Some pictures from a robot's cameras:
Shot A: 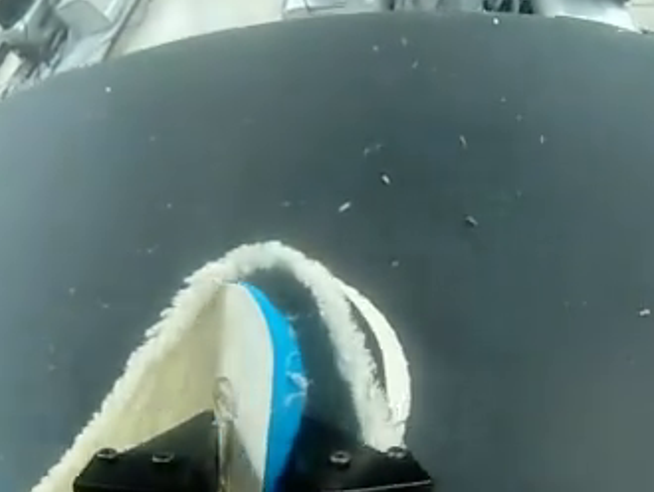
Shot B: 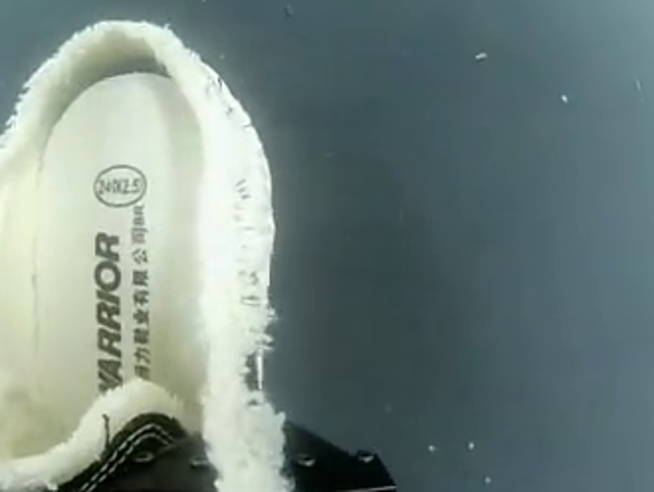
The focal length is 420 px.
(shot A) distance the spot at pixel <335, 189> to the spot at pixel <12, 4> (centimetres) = 232
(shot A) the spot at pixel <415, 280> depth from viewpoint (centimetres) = 14
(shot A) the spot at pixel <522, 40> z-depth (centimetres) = 16
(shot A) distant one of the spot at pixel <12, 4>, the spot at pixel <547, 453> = spot at pixel <12, 4>
